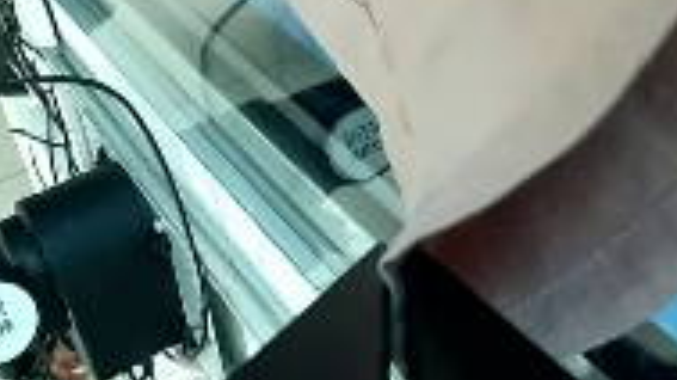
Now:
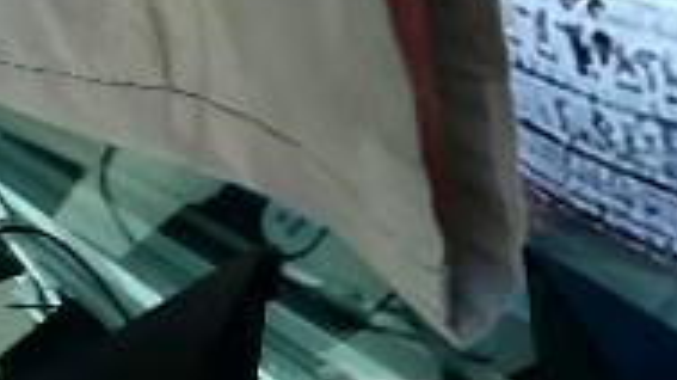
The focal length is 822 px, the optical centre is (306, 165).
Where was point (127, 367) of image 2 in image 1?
on the gripper
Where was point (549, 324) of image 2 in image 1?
on the gripper
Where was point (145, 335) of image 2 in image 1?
on the gripper
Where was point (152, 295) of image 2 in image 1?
[261, 230]
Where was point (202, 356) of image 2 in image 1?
on the gripper
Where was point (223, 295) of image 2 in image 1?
on the gripper
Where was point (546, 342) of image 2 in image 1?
on the gripper
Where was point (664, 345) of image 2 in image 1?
on the gripper
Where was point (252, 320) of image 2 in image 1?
on the gripper
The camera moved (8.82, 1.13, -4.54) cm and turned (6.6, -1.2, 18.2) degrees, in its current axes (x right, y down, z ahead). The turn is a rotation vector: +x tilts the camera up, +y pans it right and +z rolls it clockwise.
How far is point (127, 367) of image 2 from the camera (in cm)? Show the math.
Same point in image 1: it moves with the camera, so can't triangulate
Estimated depth ≈ 11.0 cm
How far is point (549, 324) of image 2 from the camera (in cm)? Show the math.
Same point in image 1: it moves with the camera, so can't triangulate
Estimated depth ≈ 14.5 cm
